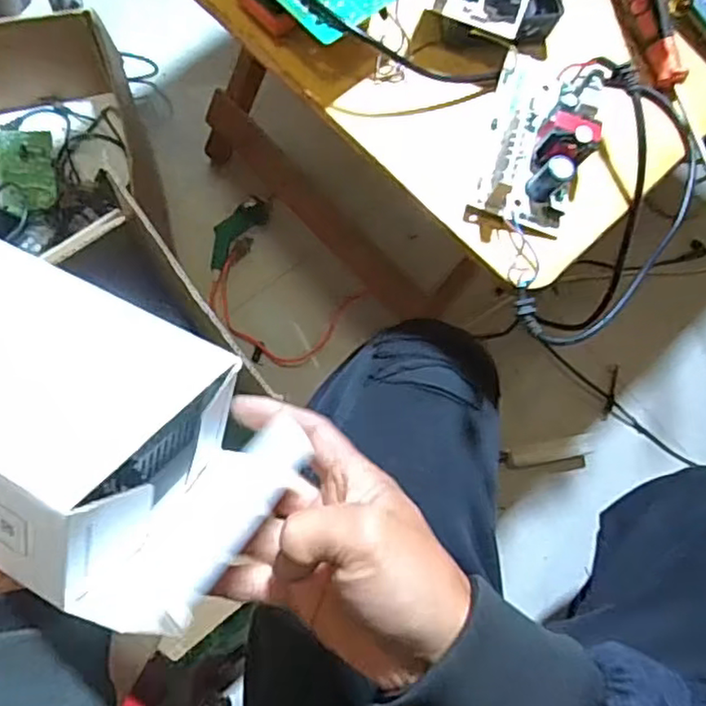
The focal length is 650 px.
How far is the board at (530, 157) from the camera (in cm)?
43.3
